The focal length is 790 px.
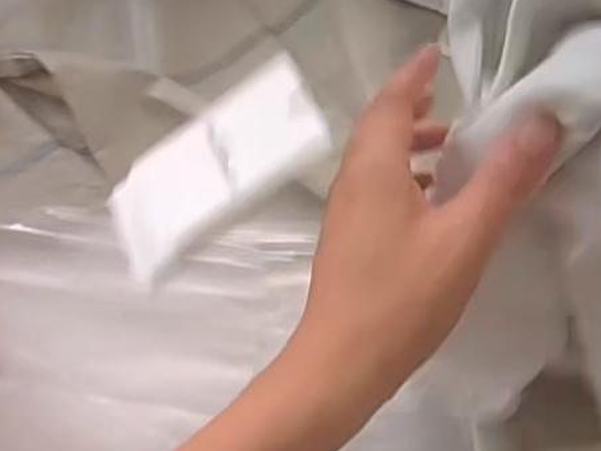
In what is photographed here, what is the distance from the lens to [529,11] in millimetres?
324

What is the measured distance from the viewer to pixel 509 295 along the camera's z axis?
550 millimetres

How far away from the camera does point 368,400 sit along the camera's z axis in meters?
0.326

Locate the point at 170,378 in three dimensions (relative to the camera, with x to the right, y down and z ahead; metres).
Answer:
(-0.110, 0.129, 0.665)

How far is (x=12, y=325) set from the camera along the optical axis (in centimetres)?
67.9

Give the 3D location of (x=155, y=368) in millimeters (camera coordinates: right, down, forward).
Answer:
(-123, 121, 668)

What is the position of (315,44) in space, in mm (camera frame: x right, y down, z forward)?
(16, -192, 836)

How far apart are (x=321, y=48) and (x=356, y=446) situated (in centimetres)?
40.4

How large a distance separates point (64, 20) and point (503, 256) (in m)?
0.541

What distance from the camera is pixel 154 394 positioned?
0.657 meters

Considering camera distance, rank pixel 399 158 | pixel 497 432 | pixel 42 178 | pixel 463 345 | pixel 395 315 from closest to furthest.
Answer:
pixel 395 315 → pixel 399 158 → pixel 463 345 → pixel 497 432 → pixel 42 178

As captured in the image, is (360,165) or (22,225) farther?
(22,225)

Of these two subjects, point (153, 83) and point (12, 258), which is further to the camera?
point (153, 83)

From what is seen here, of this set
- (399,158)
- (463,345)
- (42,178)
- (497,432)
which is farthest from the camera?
(42,178)

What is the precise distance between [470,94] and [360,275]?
0.364 ft

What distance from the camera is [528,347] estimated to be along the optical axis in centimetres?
55.4

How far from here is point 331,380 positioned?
1.051 ft

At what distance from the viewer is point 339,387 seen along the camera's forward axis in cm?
32.0

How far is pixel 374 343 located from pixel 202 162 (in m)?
0.133

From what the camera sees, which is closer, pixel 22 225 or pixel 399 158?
pixel 399 158

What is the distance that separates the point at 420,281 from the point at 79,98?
50.0 centimetres

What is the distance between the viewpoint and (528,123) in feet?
1.071

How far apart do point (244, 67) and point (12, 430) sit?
1.358 ft
